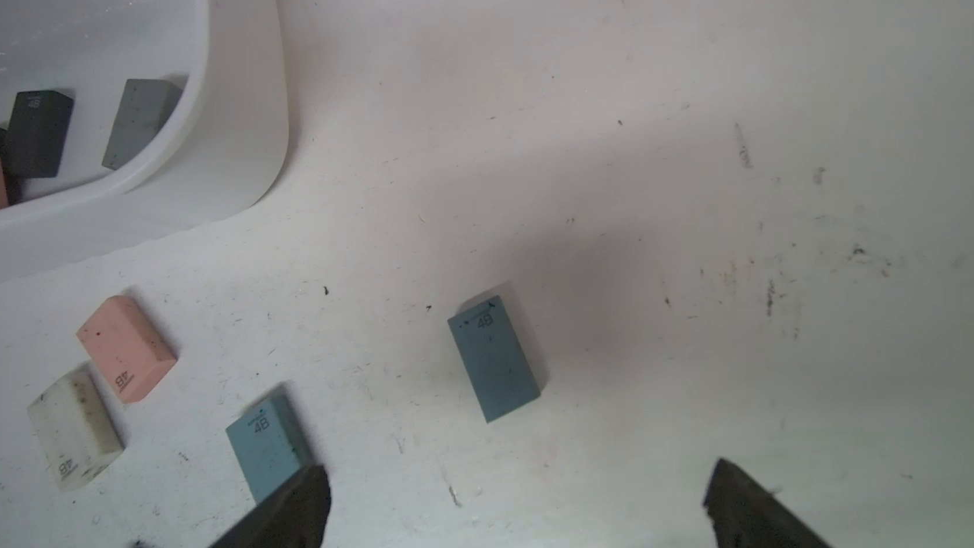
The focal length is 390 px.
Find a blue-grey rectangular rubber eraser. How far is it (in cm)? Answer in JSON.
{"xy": [492, 355], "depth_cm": 16.7}
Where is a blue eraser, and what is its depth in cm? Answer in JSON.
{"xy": [267, 440], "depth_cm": 17.1}
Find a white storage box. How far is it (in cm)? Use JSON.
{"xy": [97, 1], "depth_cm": 22.3}
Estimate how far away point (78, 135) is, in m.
0.220
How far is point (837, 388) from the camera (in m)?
0.158
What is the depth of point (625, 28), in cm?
19.6
